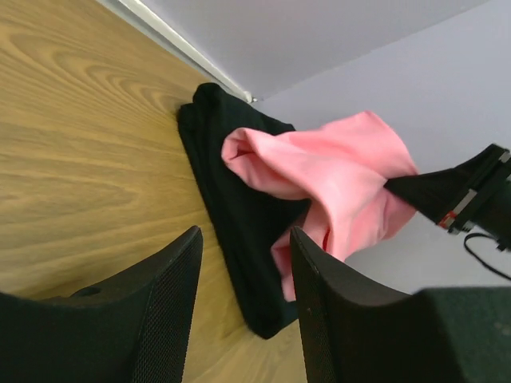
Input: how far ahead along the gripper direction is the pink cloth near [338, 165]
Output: About 132 mm along the axis.
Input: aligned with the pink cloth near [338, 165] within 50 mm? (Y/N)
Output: N
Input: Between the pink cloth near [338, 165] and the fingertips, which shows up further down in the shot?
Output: In the shot, the fingertips appear further down.
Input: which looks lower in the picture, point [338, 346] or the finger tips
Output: In the picture, point [338, 346] appears lower than the finger tips.
